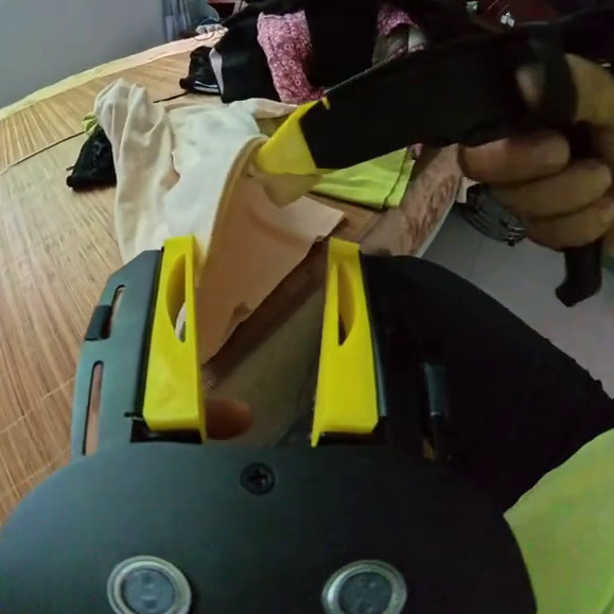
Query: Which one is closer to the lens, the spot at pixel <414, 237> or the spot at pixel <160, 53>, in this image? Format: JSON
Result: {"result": "spot at pixel <414, 237>"}
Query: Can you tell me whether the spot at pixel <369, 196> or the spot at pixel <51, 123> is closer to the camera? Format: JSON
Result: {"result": "spot at pixel <369, 196>"}
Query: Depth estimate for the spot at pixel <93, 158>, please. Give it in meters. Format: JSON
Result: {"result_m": 0.493}
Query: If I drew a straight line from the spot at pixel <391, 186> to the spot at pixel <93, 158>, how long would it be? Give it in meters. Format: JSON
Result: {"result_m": 0.652}
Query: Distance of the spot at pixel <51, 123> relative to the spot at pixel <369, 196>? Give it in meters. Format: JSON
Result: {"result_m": 1.101}
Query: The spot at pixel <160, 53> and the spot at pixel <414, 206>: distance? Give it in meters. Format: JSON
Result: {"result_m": 1.606}
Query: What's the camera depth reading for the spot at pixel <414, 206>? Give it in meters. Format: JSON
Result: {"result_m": 0.588}
